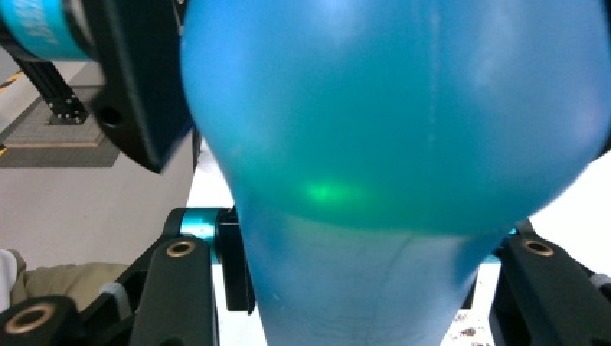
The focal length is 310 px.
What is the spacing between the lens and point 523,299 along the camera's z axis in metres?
0.06

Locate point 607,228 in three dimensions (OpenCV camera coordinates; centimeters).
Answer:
(28.2, 5.1, 28.9)

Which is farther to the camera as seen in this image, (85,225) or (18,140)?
(18,140)

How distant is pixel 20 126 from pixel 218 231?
192.3 centimetres

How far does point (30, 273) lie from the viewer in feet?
1.28

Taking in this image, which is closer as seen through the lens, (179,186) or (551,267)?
(551,267)

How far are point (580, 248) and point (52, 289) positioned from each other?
562mm

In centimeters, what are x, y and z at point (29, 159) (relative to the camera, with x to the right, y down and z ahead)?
(-119.6, -6.3, 135.0)

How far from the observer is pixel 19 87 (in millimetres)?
1716

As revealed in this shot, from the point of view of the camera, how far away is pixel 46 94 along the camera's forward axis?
4.524 feet

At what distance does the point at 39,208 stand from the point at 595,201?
1563 mm

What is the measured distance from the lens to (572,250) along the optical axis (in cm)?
27.6

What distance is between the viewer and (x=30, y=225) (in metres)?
1.13

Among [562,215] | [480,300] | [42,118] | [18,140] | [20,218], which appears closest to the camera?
[480,300]

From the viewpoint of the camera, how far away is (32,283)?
0.37m

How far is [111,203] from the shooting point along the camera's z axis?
1185mm

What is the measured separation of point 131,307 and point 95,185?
4.662ft
